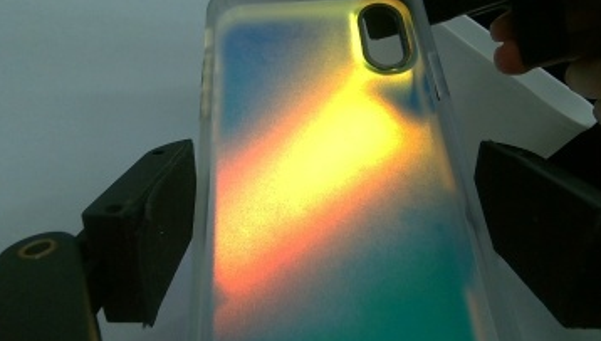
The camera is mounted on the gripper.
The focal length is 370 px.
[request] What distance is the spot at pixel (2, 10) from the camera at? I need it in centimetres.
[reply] Its depth is about 21.0 cm.
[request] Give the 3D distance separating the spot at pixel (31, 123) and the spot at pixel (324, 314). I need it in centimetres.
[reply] Around 16.6 cm, point to point.
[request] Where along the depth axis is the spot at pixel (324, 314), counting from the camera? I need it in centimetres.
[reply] 7.5 cm.
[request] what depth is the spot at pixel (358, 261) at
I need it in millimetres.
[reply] That's 79 mm.
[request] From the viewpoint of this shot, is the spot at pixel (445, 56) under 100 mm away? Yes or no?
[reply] No
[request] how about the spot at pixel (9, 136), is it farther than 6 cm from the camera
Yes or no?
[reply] Yes
